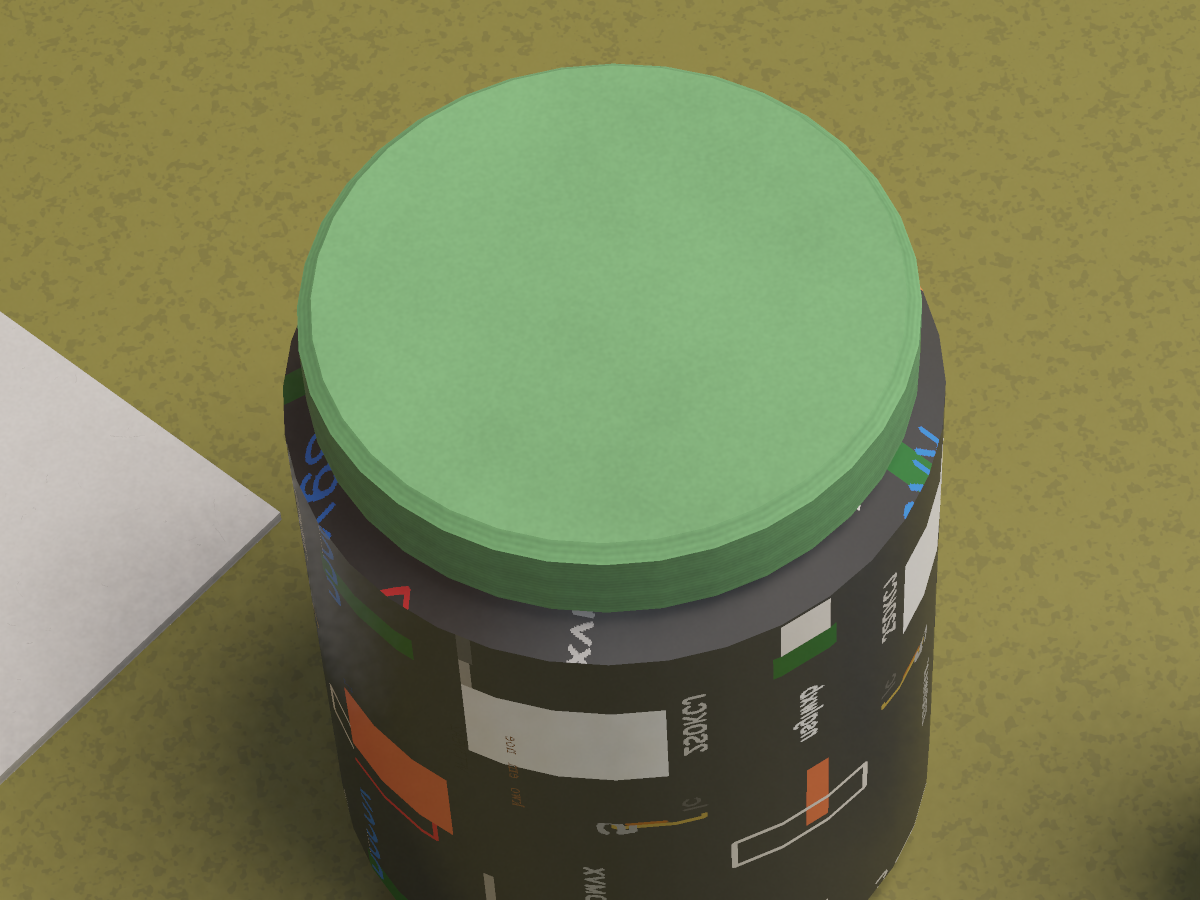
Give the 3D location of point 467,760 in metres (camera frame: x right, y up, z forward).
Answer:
(-0.018, -0.042, 0.604)

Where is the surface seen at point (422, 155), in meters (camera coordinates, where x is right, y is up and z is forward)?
(-0.024, 0.040, 0.598)

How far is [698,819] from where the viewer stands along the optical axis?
60.9 cm

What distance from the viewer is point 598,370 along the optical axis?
1.891ft

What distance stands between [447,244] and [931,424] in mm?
69

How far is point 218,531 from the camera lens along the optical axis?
705mm

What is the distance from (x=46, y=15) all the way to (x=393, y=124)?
6.6 cm

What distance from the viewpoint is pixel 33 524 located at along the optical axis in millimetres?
707

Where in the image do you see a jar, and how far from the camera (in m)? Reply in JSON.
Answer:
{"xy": [621, 497], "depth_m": 0.565}

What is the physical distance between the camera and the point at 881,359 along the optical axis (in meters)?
0.576

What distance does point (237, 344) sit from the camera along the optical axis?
728 mm

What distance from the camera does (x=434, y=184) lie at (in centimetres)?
59.5

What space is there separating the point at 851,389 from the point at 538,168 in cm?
5.5

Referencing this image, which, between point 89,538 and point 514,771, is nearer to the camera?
point 514,771

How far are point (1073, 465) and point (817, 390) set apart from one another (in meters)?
0.144

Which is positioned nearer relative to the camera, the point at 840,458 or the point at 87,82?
the point at 840,458

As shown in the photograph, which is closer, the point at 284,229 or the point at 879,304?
the point at 879,304

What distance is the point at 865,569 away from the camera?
22.92 inches
